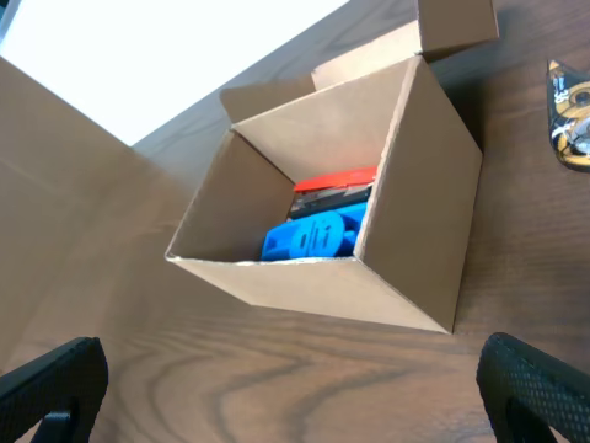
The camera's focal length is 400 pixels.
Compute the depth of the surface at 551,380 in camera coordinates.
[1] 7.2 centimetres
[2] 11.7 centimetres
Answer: 1
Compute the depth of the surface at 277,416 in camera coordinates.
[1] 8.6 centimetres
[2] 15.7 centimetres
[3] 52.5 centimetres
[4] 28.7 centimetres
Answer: 4
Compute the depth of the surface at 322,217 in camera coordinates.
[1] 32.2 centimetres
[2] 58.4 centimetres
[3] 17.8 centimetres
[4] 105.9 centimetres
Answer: 1
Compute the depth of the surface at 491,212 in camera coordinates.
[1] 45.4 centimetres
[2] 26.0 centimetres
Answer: 2
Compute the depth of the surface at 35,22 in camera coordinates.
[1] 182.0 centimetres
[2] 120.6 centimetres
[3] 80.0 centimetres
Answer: 3
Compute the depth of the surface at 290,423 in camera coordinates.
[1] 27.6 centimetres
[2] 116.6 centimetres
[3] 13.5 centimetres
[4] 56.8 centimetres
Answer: 1
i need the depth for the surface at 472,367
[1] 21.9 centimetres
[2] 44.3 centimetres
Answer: 1
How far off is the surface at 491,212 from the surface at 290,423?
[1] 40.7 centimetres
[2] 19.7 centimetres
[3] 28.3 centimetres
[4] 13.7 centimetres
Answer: 2
